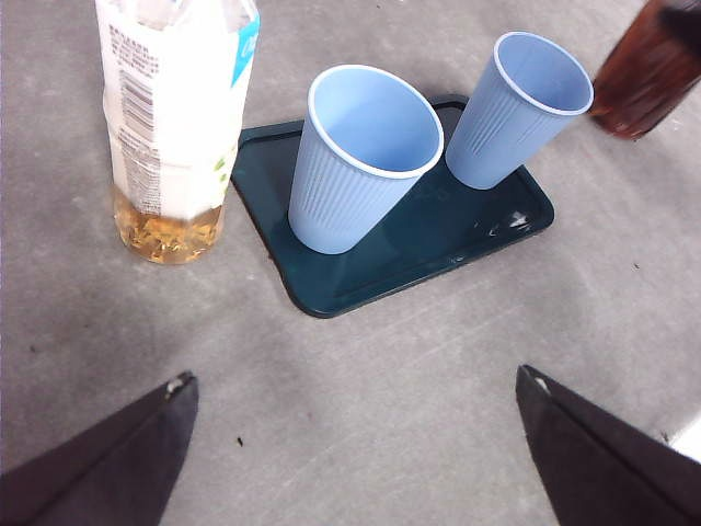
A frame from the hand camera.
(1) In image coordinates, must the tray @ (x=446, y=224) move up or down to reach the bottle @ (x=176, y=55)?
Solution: up
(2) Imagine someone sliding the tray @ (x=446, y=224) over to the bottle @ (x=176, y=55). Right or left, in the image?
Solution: left
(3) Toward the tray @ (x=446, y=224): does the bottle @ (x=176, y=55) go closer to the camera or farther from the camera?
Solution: farther
